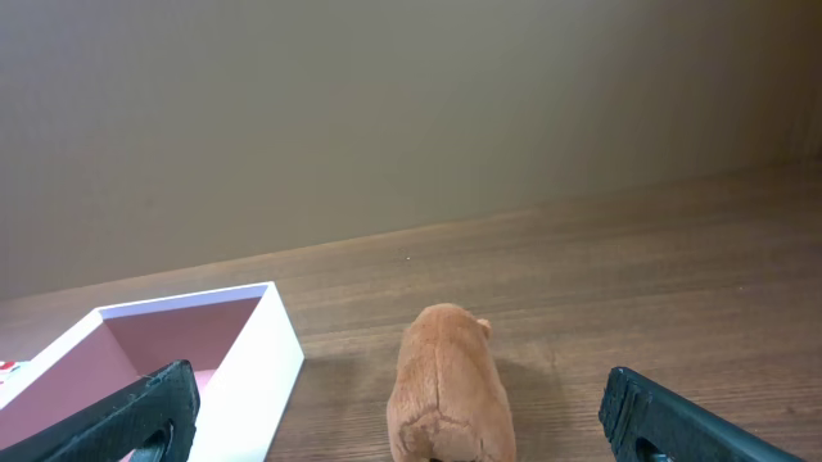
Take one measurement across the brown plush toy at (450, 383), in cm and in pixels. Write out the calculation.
Physical size ~ 6.6 cm
Endpoints: (396, 383), (500, 383)
Size in the image = 500 - 396 = 104 px
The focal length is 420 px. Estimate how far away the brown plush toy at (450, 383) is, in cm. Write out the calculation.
Distance from the camera = focal length * physical size / size in the image = 420 * 6.6 / 104 = 26.7 cm
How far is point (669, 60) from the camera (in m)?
0.519
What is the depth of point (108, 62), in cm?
54.3
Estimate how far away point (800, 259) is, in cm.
38.9
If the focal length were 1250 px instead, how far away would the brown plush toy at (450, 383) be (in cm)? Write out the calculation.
Distance from the camera = focal length * physical size / size in the image = 1250 * 6.6 / 104 = 79.3 cm
